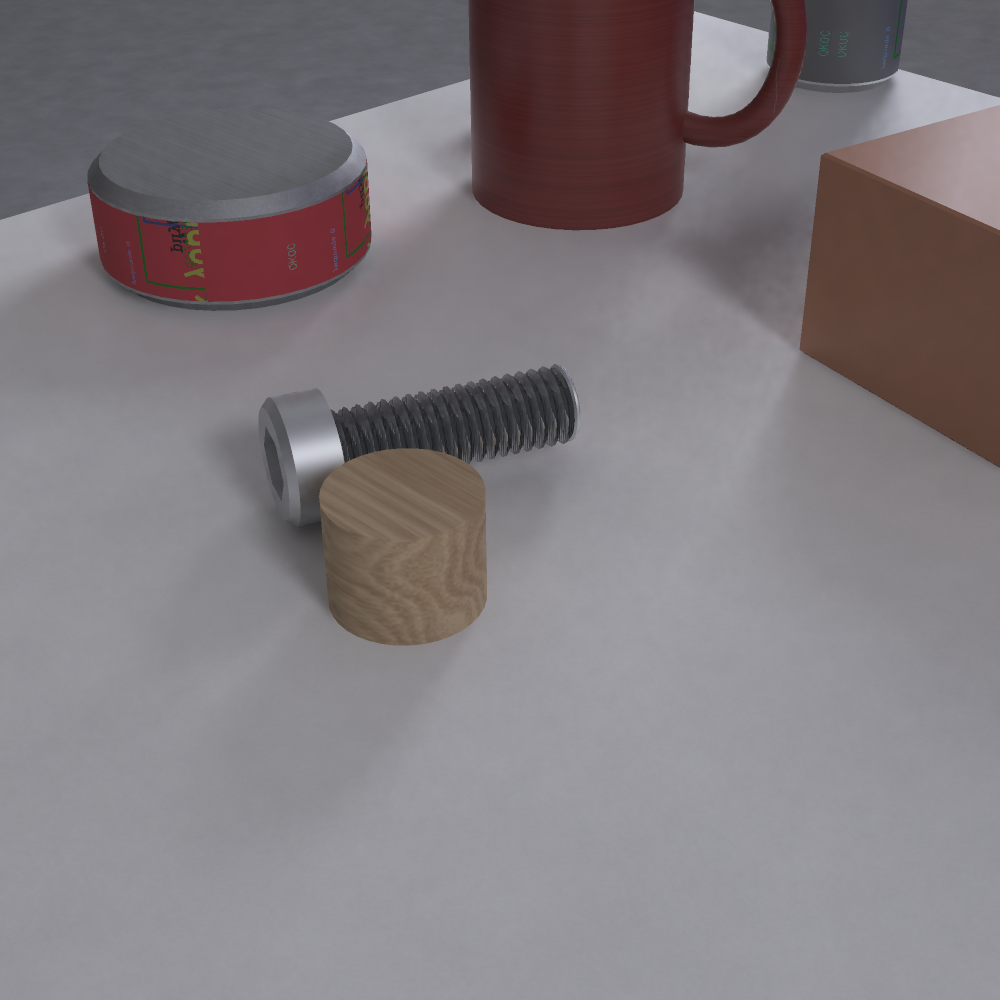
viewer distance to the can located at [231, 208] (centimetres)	44.2
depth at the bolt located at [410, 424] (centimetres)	36.2
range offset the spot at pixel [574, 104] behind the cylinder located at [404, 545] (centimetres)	16.9
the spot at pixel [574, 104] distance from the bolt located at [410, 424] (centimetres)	16.8
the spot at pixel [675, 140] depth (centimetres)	50.9
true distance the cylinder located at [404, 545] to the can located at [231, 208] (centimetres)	16.7
